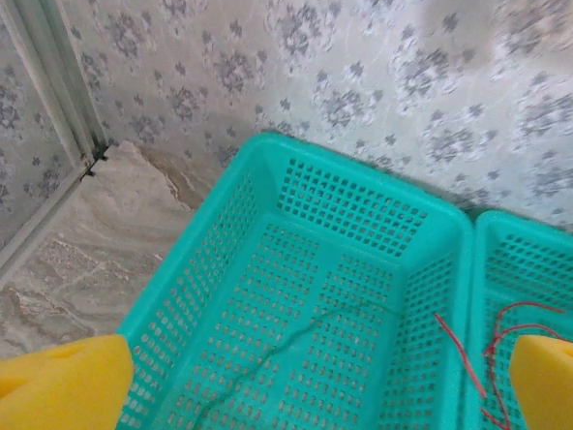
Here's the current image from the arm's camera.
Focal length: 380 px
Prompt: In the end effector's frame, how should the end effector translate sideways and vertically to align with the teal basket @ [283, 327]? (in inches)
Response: left 1.5, down 8.4

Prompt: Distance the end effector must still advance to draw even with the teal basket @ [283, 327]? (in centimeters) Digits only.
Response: 24.6

